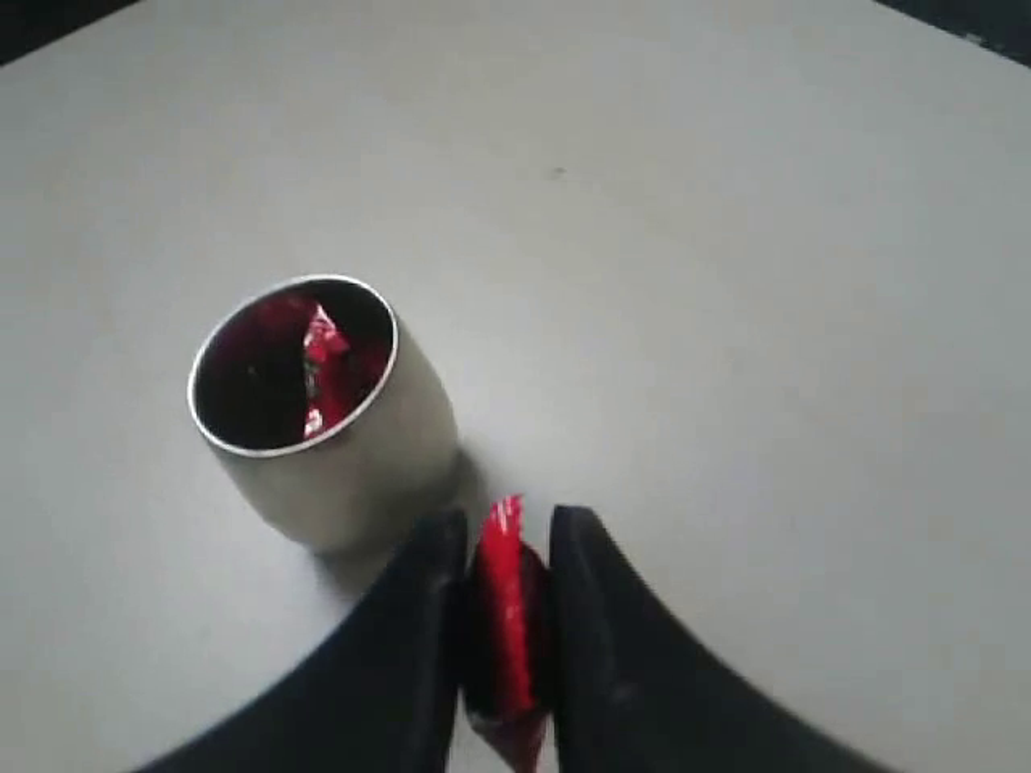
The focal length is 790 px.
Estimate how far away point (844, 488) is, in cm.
25.8
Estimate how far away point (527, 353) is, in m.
0.321
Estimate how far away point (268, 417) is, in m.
0.271
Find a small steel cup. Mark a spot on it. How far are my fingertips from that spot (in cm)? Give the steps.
Where the fingertips would meet: pixel (509, 563), depth ≈ 12.0 cm
Small steel cup: pixel (345, 490), depth ≈ 23.7 cm
Ahead = object depth - fingertip depth = 23.7 - 12.0 = 11.7 cm
Right of the fingertips ≈ -4.9 cm
Down from the fingertips ≈ 0.9 cm
Distance = √(ahead² + right² + down²) = √(11.7² + (-4.9)² + 0.9²) = 12.7 cm
